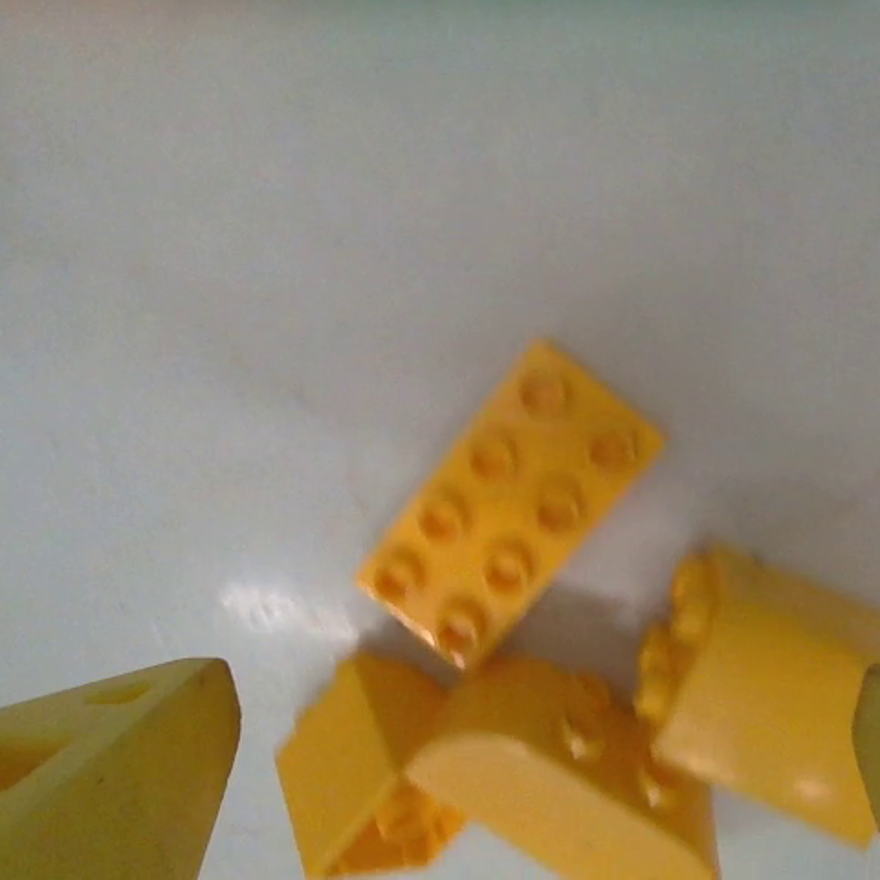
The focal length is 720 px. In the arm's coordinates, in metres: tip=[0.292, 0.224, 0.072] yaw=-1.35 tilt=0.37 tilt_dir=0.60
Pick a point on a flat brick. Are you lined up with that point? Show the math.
Flat brick: at (508, 505)
Spot straight below the gripper: (584, 569)
Gap right in the picture ≈ -0.014 m
Gap up in the picture ≈ 0.015 m
Picture right, in the arm's axes = (cos(yaw), sin(yaw)) = (cos(-1.35), sin(-1.35)) = (0.219, -0.976)
Picture up, in the arm's axes = (-sin(yaw), cos(yaw)) = (0.976, 0.219)
Move = gap right × picture right + gap up × picture up = -0.014 × (0.219, -0.976) + 0.015 × (0.976, 0.219) = (0.012, 0.017) m
Target = tip + move = (0.292, 0.224) + (0.012, 0.017) = (0.304, 0.241) m
Length of the move = √(0.012² + 0.017²) = 0.021 m
Lined up (within 0.02 m)? 0.021 ≥ 0.02, so no
